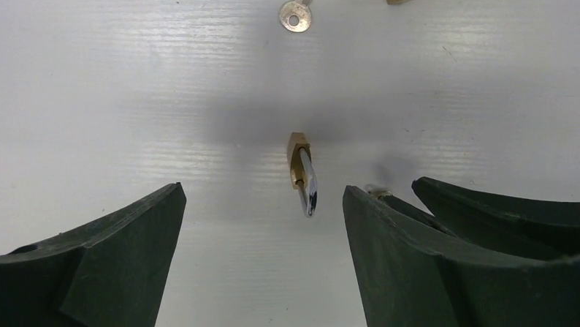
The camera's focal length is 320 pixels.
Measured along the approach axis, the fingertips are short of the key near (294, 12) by 10 centimetres.
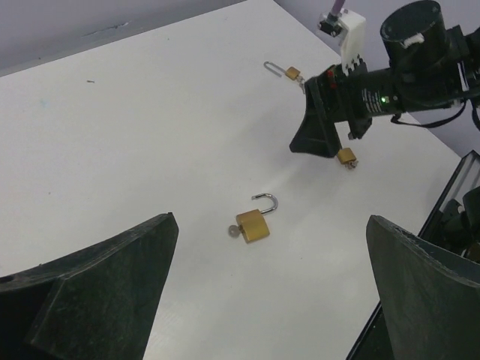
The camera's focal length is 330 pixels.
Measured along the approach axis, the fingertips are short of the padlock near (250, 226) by 19 centimetres.
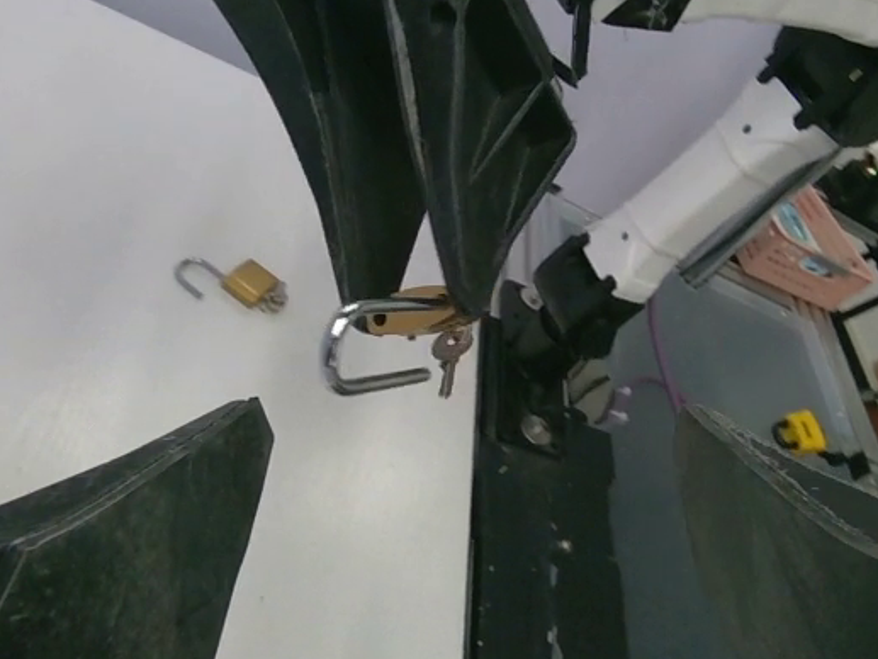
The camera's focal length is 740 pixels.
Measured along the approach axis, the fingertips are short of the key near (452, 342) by 7 centimetres.
